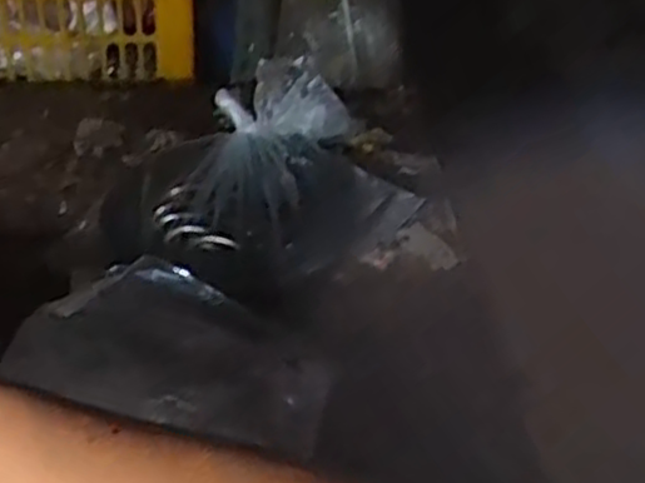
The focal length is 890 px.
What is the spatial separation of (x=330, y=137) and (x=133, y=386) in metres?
0.274

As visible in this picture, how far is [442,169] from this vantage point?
683 mm

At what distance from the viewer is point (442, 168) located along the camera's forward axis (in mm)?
696

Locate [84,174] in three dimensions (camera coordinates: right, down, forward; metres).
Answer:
(-0.177, -0.050, 0.656)

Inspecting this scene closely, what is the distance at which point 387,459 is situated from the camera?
0.529 meters

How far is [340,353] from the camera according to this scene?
55.2cm

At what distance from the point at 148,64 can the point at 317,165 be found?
303 mm

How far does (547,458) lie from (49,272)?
1.065ft

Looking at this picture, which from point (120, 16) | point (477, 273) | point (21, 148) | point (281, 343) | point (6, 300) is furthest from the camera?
point (120, 16)

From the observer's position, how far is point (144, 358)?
48.9 cm

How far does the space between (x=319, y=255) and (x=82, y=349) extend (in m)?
0.169

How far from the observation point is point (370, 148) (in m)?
0.701

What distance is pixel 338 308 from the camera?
0.568m

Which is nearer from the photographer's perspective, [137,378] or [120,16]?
[137,378]

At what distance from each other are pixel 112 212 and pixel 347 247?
0.533 feet

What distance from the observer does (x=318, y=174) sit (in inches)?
24.64

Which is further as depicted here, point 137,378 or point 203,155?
point 203,155

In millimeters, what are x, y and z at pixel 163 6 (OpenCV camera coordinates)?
(-148, -218, 821)

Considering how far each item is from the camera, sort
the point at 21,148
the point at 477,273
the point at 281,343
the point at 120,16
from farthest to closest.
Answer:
the point at 120,16 → the point at 21,148 → the point at 477,273 → the point at 281,343

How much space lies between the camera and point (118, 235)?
0.581 meters

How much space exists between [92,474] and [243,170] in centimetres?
35.8

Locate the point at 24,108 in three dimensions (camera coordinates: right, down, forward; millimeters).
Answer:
(-243, -109, 721)

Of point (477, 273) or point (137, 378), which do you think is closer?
point (137, 378)
